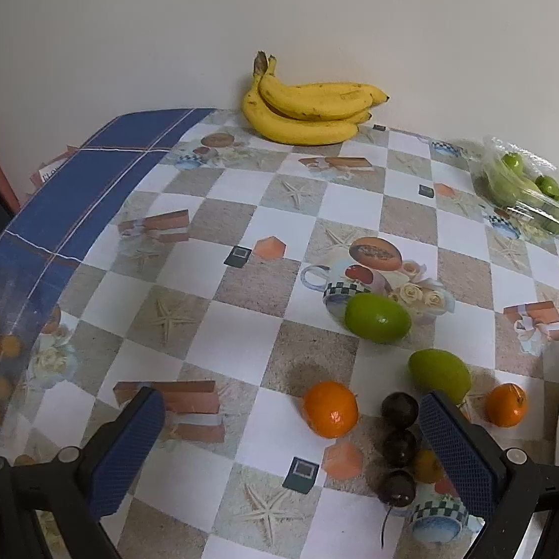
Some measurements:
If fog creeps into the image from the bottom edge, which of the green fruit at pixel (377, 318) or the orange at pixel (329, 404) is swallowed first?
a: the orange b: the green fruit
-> a
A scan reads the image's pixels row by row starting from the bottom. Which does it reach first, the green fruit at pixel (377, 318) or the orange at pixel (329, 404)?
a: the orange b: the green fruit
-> a
